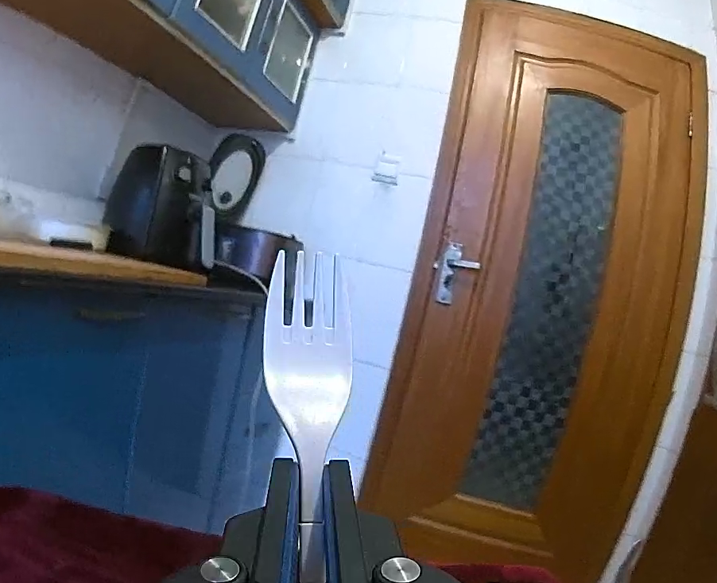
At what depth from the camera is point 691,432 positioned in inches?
42.74

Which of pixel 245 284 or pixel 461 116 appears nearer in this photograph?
pixel 245 284

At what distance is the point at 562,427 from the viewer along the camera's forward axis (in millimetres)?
1324

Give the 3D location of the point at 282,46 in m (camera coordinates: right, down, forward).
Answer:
(-0.213, -0.748, 1.347)

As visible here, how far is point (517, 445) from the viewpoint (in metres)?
1.35

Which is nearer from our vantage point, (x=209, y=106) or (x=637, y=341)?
(x=637, y=341)

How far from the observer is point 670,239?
127.4 cm

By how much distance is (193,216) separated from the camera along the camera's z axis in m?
1.07

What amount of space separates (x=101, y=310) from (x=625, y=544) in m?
1.53

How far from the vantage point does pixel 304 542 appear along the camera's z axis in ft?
0.33

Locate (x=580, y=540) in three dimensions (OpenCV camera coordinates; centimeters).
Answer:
(70.9, 74.2, 126.6)

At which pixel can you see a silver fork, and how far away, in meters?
(307, 351), 0.133 meters

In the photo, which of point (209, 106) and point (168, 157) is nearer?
point (168, 157)

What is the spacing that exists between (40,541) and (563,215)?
1435 millimetres

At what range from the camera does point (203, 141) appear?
1576 millimetres

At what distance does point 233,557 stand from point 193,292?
0.83m

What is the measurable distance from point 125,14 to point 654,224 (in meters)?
1.49

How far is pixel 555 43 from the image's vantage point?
1379 millimetres
